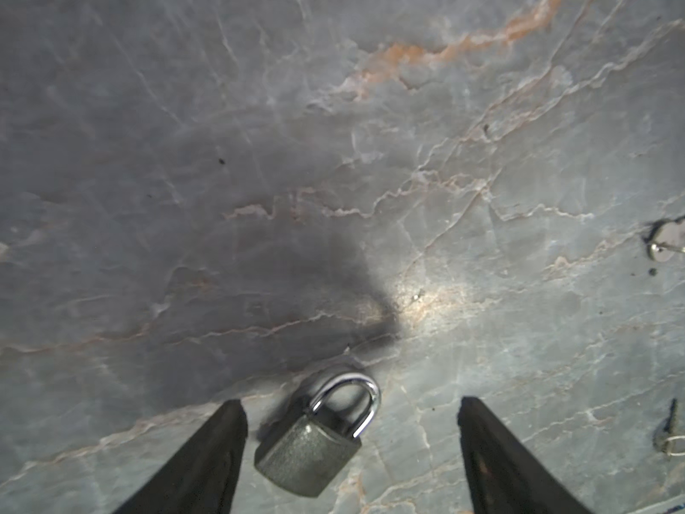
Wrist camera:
1. Would lining up on the black padlock mean heading right?
nope
2. What forward distance along the gripper's axis separates the fingertips from the black padlock? [inches]
around 0.3 inches
3. Need the vertical delta between the gripper's pointing axis and the black padlock in tool coordinates. [inches]
0.9 inches down
